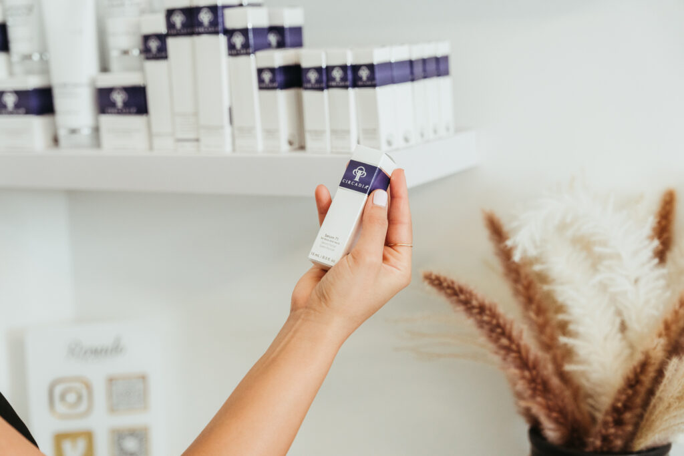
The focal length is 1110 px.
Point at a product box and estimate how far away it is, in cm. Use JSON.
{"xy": [246, 73], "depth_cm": 108.1}
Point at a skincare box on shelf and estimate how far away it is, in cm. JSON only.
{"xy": [158, 81], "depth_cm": 113.3}
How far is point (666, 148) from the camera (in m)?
1.096
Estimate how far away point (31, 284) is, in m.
1.417
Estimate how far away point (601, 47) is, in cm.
110.4
